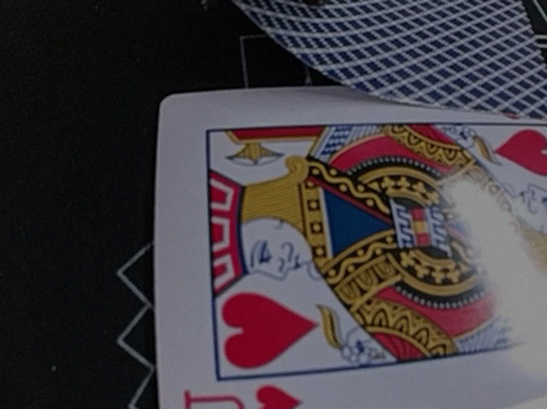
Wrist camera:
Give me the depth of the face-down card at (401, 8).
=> The face-down card at (401, 8) has a depth from the camera of 10.0 cm.
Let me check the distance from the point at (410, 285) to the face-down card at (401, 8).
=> Straight-line distance, the point at (410, 285) to the face-down card at (401, 8): 6.1 cm.
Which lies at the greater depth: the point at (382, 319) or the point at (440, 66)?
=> Checking the point at (382, 319) against the point at (440, 66), the farther from the camera turns out to be the point at (440, 66).
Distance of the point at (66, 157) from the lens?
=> The point at (66, 157) lies at roughly 8.6 cm from the camera.
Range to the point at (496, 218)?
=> Looking through the camera, the point at (496, 218) is about 8.1 cm away.
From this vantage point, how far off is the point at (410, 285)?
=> From the viewpoint of this photo, the point at (410, 285) is 7.5 cm away.
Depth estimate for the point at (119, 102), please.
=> The camera sees the point at (119, 102) at a depth of 9.1 cm.
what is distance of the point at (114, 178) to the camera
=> The estimated depth of the point at (114, 178) from the camera is 8.4 cm.
